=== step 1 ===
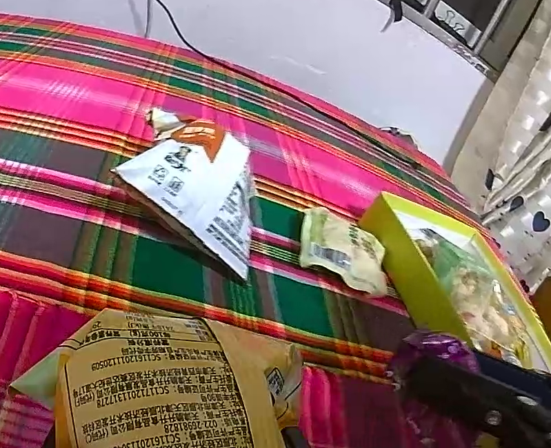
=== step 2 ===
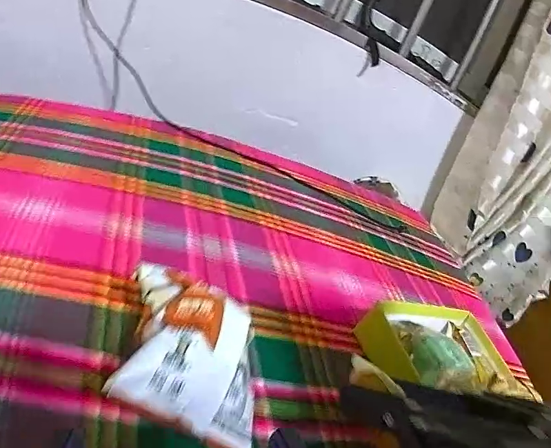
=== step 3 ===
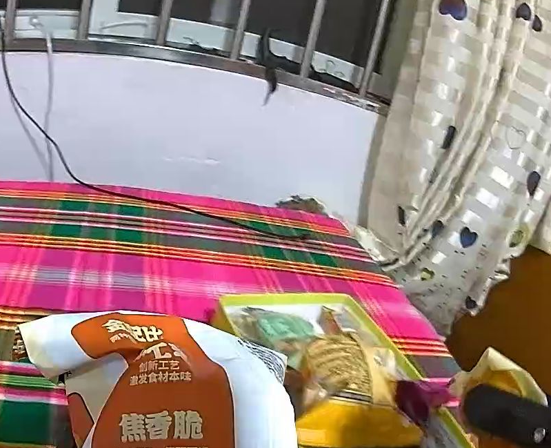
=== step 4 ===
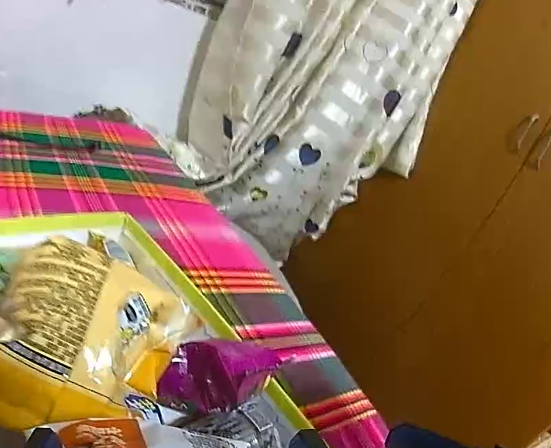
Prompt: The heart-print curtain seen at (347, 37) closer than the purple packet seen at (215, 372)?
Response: no

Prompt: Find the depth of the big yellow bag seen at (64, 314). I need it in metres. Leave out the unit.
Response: 0.134

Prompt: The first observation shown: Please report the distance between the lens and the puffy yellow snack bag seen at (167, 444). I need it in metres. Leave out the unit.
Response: 0.070

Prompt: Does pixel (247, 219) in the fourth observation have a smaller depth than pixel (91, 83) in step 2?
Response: no

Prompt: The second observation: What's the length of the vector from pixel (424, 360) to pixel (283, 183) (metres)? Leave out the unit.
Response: 0.296

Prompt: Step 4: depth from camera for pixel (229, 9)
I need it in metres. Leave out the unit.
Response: 0.673

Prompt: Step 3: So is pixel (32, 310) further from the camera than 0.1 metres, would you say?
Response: yes

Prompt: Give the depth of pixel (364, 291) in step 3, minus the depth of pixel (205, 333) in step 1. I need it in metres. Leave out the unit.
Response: 0.444

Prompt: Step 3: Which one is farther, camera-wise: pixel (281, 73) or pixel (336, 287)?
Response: pixel (281, 73)

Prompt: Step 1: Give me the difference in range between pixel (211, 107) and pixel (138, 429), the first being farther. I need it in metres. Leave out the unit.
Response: 0.330

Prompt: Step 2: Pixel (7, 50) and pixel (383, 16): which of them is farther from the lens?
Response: pixel (383, 16)

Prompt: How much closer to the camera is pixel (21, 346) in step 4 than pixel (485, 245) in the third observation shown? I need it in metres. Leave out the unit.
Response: 0.830

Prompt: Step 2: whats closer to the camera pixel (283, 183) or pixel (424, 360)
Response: pixel (424, 360)

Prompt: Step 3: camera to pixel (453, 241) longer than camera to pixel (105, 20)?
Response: yes

